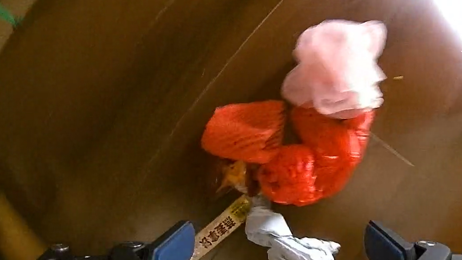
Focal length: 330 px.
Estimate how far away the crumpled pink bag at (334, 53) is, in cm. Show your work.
True size ≈ 10.6 cm
Endpoints: (332, 117), (336, 19)
Size in the image = √((336 - 332)² + (117 - 19)²) = 98 px
Distance = focal length · true size / size in the image = 330 · 10.6 / 98 = 35.7 cm
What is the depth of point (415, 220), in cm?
41.7
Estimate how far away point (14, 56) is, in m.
0.458
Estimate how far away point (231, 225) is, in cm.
42.4
